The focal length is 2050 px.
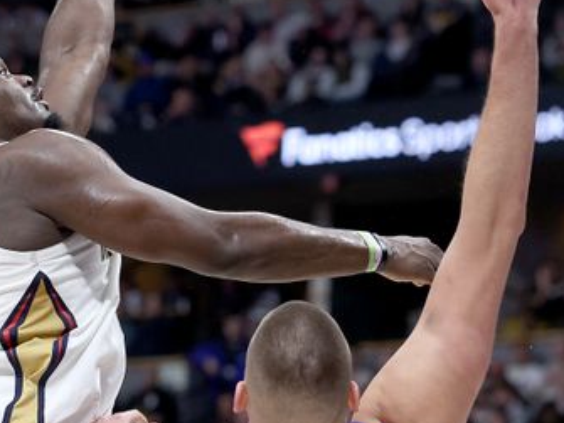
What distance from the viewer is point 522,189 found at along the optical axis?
316cm

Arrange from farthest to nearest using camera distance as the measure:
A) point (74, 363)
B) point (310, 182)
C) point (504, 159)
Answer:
point (310, 182)
point (74, 363)
point (504, 159)

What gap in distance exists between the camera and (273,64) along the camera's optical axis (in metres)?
18.2

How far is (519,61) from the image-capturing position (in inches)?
123

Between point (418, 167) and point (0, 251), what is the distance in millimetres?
12703

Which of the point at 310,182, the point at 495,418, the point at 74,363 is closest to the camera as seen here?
the point at 74,363

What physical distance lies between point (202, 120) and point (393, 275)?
44.8ft

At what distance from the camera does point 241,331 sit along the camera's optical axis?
16393 millimetres

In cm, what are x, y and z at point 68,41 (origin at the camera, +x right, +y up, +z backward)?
(-59, 47, -558)

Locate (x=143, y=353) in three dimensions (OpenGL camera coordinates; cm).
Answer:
(-119, -122, -1768)

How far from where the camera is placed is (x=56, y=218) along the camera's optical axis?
444 centimetres

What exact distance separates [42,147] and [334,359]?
1490 mm

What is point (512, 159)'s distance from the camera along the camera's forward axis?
3126mm

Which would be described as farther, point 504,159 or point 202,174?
point 202,174

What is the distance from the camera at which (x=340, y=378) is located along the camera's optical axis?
3.18m

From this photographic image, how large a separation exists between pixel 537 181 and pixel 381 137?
1797 millimetres

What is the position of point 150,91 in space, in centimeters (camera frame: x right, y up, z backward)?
(-120, 109, -1860)

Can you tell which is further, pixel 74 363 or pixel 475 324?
pixel 74 363

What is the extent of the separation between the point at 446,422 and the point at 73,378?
4.72 feet

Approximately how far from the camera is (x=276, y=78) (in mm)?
18067

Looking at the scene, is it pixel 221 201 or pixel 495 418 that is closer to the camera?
pixel 495 418

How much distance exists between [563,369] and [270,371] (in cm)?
1122

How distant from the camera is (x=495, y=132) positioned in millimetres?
3135
